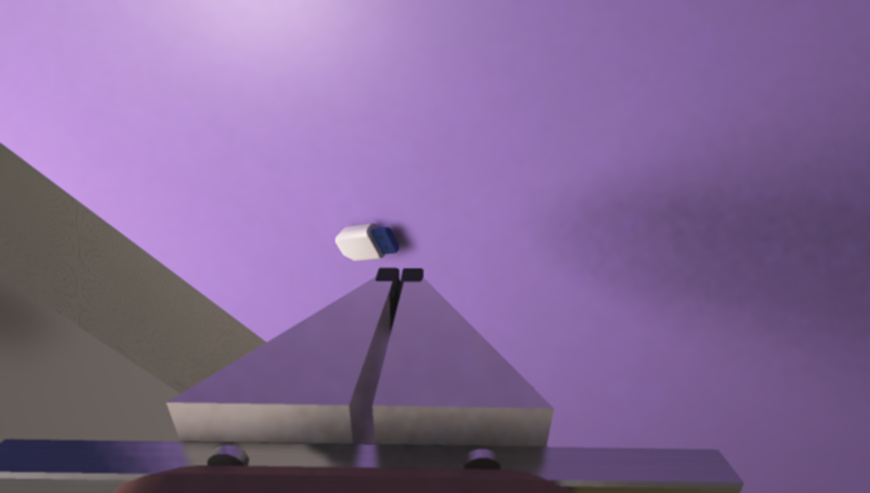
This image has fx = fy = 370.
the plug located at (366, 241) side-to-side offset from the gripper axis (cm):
left: 2
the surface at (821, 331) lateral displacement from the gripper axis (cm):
right: 16
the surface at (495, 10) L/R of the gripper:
right
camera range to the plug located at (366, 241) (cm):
18
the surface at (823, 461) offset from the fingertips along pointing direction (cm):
2
